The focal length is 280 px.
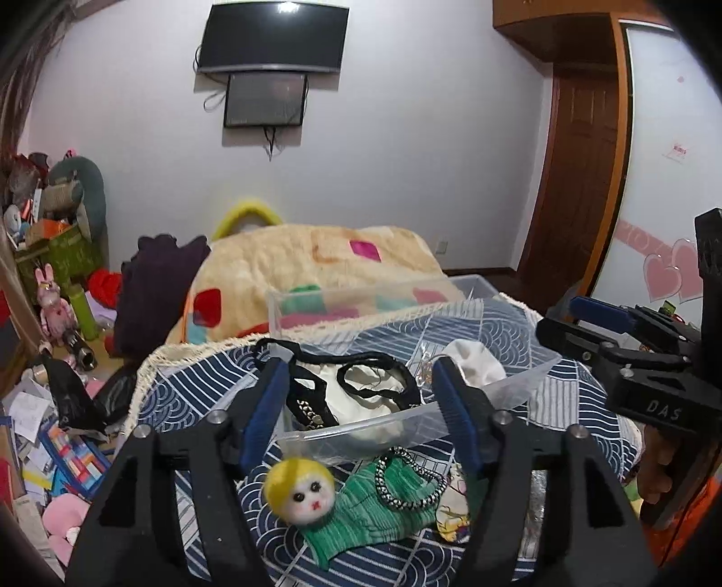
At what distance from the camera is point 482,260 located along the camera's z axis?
2163mm

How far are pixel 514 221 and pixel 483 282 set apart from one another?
2.181 m

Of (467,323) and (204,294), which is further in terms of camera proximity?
(204,294)

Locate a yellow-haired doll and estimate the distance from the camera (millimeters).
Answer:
[300, 490], 135 millimeters

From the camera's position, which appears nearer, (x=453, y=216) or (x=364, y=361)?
(x=364, y=361)

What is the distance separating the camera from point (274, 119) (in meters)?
1.116

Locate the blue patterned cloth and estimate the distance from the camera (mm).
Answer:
(190, 389), 244 mm

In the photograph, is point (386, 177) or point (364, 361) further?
point (386, 177)

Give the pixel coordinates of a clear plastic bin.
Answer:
(519, 389)

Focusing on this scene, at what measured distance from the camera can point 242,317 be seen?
1.805 ft

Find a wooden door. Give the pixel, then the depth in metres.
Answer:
[573,181], 1.526 metres

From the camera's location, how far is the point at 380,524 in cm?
14.0

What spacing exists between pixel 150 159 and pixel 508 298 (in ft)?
5.391

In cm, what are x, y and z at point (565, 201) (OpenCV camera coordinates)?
(158.4, -70.3, 164.2)

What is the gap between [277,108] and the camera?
3.575ft

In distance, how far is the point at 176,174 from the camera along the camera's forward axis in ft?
3.672

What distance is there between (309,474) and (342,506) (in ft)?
0.128

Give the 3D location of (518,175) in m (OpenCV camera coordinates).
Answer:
(1.270, -0.942, 1.849)

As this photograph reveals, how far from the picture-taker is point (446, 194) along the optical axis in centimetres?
173.5

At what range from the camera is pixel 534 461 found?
0.061 meters

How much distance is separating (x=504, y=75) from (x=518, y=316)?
213.1 centimetres
